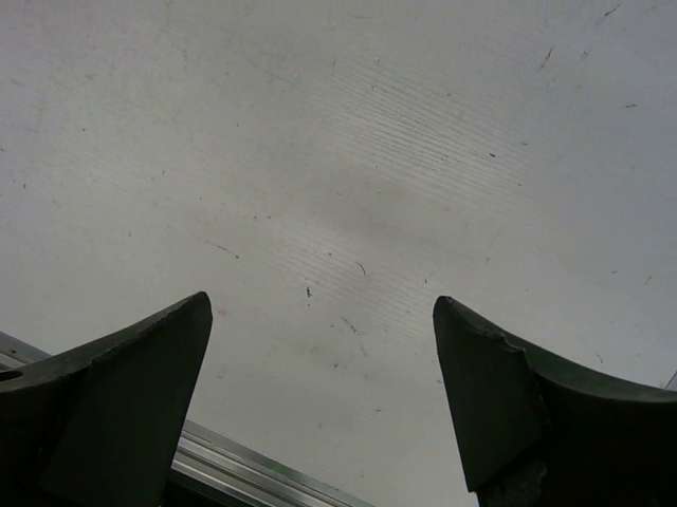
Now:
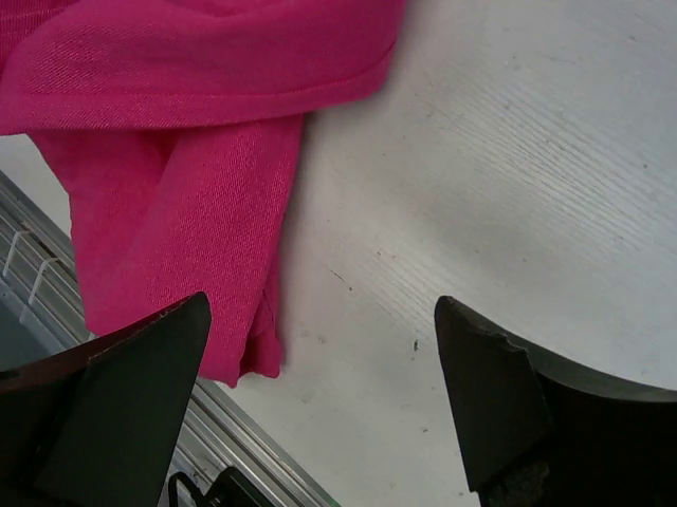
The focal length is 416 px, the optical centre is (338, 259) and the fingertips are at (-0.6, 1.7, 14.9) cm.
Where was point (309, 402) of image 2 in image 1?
[225, 376]
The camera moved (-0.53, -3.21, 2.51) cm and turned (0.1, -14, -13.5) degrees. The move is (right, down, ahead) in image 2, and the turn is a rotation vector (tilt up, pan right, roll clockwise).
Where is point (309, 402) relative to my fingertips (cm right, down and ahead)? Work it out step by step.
Same point in image 1: (225, 376)
Lens distortion: small
With the camera's turn undone = (225, 376) rotated by (-0.1, 14, 13.5) degrees = (305, 355)
Shift in y = 355 - 402 = -47 px
Pixels from centre = 355 - 259 = 96 px
Depth = (focal length · move down - pixels from centre · move ahead) / shift = (416 · (-3.21) - 96 · 2.51) / (-47) = (-1335.36 - 240.96) / (-47) = -1576.32 / (-47) = 33.5 cm
Right of the camera = (x - centre x) · depth / focal length = (309 - 338) · 33.5 / 416 = -2.3 cm
Down from the camera = (y - centre y) · depth / focal length = (402 - 259) · 33.5 / 416 = 11.5 cm
From the fingertips = (right, down, depth) - fingertips = (-2.3, 11.5, 33.5) - (-0.6, 1.7, 14.9) = (-1.7, 9.8, 18.6) cm
Between the fingers? no
